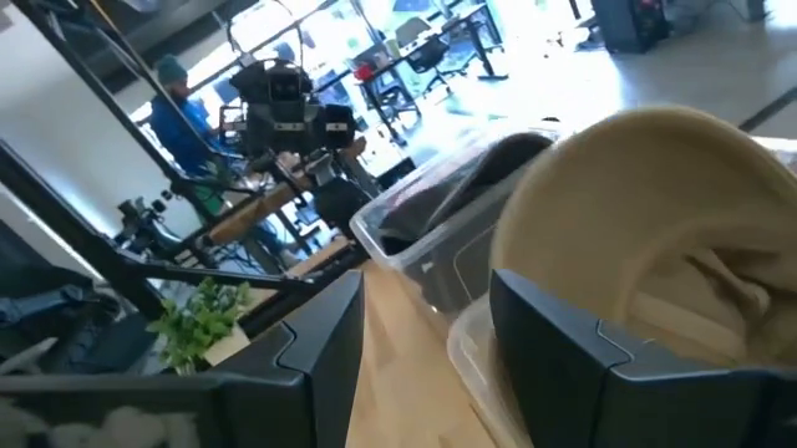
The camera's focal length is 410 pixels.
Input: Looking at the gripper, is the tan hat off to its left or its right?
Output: right
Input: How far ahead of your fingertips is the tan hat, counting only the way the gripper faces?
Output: ~10.8 cm
